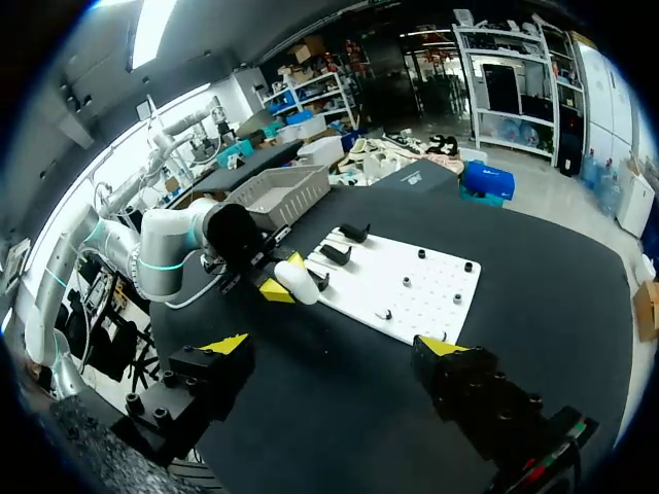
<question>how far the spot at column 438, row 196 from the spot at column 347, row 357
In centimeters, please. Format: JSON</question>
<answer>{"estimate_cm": 40.1}</answer>
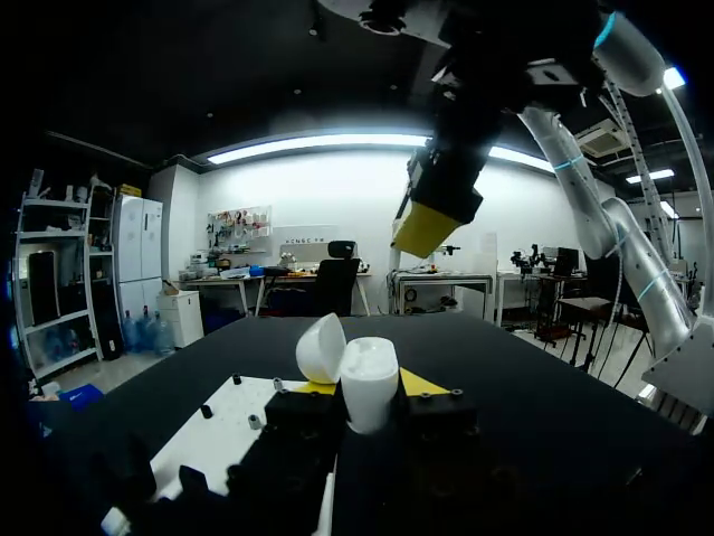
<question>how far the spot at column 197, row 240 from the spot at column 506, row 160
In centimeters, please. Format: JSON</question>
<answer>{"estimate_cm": 514.0}</answer>
